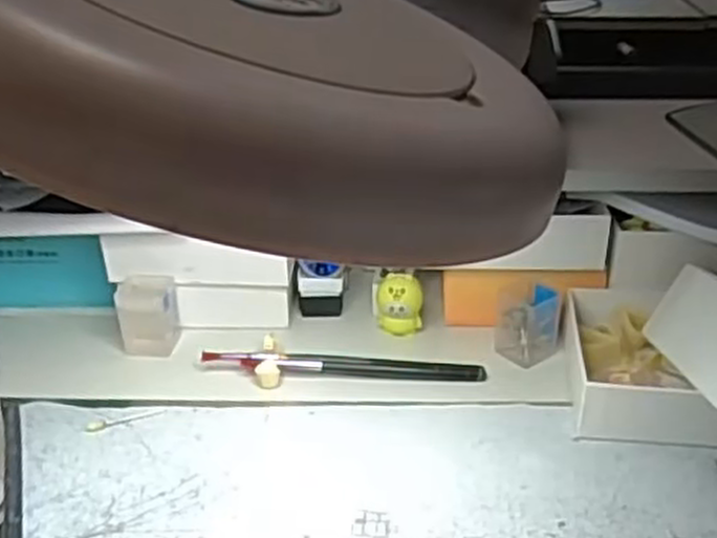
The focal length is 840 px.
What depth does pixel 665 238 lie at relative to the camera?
581 mm

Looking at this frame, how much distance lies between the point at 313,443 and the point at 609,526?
180 mm

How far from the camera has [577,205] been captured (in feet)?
2.027

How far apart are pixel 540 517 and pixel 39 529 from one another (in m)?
0.272

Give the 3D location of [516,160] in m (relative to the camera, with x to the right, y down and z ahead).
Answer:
(0.048, -0.032, 0.251)

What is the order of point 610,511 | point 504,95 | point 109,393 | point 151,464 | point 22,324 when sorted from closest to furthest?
point 504,95 → point 610,511 → point 151,464 → point 109,393 → point 22,324

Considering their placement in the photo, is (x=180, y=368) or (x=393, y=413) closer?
(x=393, y=413)

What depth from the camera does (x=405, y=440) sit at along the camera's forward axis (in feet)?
1.674

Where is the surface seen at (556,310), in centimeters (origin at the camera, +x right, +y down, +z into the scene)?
(14.0, 3.0, 58.6)

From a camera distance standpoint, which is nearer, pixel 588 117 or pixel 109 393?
pixel 109 393

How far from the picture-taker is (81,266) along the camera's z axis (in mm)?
674

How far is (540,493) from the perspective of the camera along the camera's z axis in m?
0.465

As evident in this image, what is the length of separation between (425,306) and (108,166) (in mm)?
454

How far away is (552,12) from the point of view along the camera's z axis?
1724 mm

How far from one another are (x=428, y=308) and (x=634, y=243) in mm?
157

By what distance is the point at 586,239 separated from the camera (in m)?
0.587

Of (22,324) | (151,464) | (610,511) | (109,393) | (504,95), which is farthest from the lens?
(22,324)

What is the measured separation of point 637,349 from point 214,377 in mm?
294

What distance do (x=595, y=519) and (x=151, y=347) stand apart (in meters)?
0.330

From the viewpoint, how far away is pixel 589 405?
49.6 cm

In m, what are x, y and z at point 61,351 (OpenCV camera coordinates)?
(-0.211, 0.059, 0.606)

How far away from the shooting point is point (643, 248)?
1.941 ft

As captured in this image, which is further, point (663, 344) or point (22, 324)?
point (22, 324)
